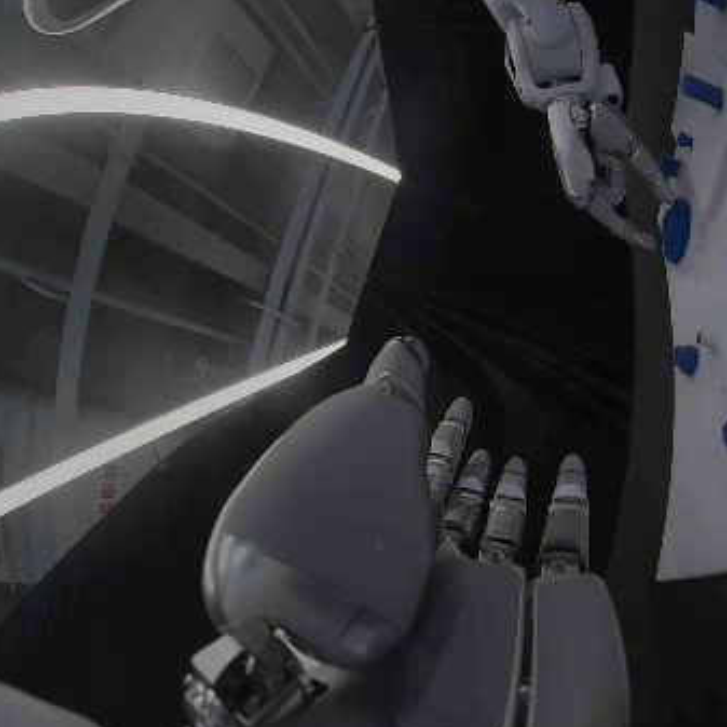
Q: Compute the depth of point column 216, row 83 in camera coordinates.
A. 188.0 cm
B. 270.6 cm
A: A
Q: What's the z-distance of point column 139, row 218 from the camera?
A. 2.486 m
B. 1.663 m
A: B
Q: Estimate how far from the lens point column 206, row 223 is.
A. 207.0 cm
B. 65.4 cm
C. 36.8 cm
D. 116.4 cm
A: A
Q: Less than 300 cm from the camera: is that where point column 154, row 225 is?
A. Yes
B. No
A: A
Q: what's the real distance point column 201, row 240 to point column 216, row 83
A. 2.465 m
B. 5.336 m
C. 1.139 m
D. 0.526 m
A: C
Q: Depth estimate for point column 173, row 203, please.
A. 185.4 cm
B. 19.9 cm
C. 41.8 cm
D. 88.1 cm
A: A
